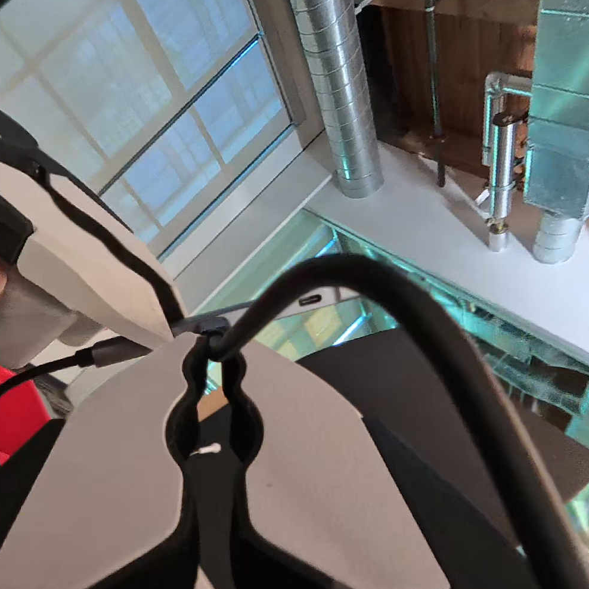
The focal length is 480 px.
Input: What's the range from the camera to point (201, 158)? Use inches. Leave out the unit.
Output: 142.2
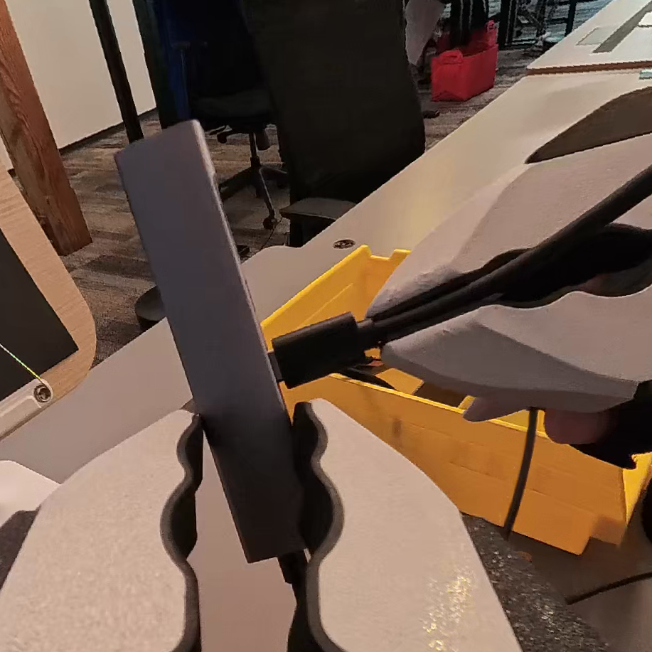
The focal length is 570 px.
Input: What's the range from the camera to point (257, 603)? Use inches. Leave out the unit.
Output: 14.2
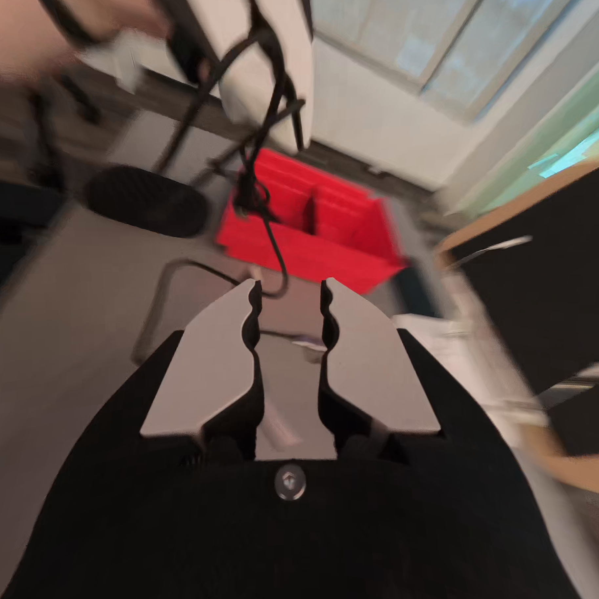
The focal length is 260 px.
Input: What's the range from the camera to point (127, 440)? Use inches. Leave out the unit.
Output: 2.4
